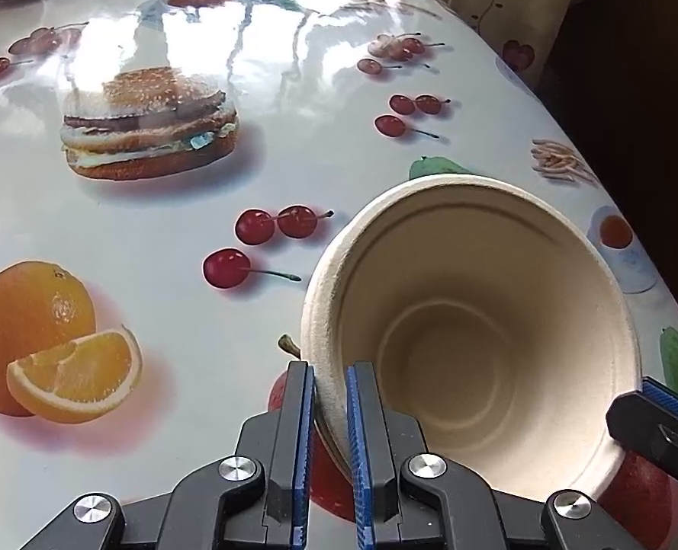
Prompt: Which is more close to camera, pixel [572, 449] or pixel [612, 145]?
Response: pixel [572, 449]

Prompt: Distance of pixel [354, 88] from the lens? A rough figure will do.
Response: 28cm

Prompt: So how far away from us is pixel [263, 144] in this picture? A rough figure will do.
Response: 24cm

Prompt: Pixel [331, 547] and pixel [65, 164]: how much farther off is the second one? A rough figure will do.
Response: 4cm

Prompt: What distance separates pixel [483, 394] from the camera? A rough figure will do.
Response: 19cm

